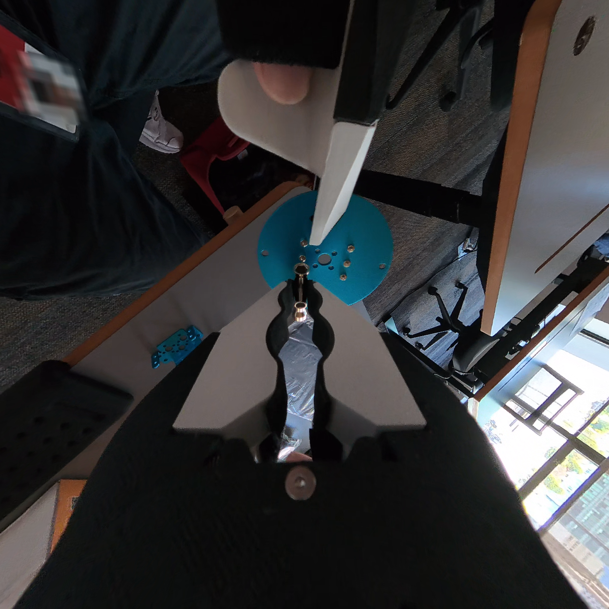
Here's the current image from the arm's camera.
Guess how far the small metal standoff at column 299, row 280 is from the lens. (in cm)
about 13.7 centimetres
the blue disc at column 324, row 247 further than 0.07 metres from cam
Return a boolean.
true
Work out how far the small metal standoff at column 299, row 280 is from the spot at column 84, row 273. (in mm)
about 357 millimetres
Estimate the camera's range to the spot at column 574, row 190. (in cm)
about 54.5 centimetres
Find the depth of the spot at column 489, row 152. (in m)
about 1.510 metres
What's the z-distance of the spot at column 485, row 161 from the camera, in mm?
about 1537 millimetres
